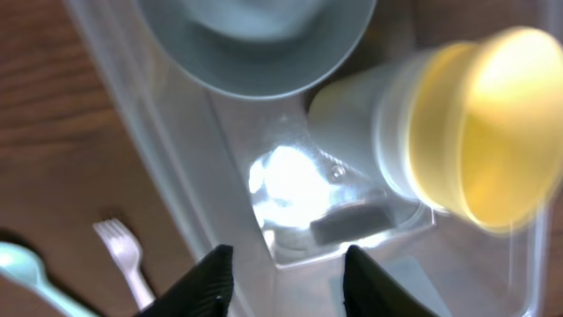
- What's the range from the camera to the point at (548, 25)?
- 21.0 centimeters.
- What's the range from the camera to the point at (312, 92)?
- 21.9 centimeters.
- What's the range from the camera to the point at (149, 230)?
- 25.7 centimeters.
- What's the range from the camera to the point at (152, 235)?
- 25.9 centimeters.
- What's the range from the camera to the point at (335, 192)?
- 25.2 centimeters.
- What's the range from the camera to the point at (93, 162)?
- 23.0 centimeters.
